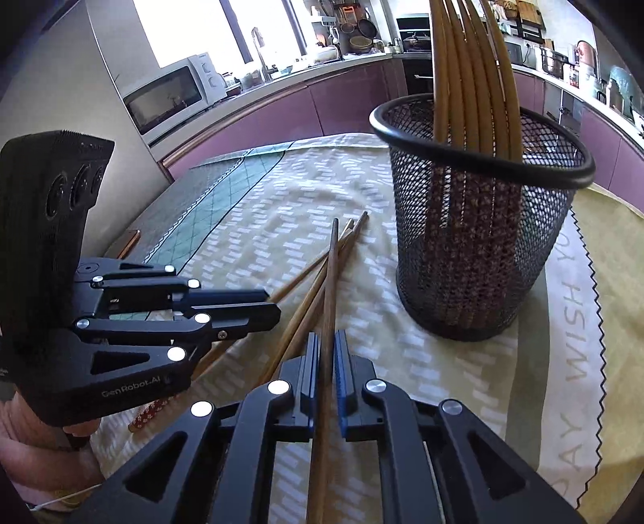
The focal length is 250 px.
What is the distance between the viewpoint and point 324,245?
7.05 inches

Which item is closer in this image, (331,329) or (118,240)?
(331,329)

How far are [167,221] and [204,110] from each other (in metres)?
0.716

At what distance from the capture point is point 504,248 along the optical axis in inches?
2.52

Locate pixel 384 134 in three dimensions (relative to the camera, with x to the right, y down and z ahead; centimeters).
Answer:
(1.8, -4.3, 6.3)

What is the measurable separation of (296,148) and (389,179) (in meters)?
0.156

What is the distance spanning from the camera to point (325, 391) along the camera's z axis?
10.3 cm

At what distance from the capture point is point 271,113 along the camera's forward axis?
0.736 meters

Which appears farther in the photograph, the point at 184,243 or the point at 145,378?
the point at 184,243

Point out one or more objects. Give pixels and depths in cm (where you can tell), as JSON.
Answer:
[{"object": "darker chopstick", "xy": [332, 274], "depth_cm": 14.6}, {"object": "black mesh holder", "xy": [475, 250]}]

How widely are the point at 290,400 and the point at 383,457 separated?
36mm

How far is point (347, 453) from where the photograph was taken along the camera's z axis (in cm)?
9.3

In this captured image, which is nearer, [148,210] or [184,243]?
[184,243]

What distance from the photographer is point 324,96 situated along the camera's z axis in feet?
3.113

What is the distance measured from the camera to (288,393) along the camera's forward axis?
7.6cm

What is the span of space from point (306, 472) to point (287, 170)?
0.292m

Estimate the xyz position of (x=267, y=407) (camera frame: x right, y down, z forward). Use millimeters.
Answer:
(-17, 40, 68)

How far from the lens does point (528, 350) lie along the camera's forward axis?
9.3 cm
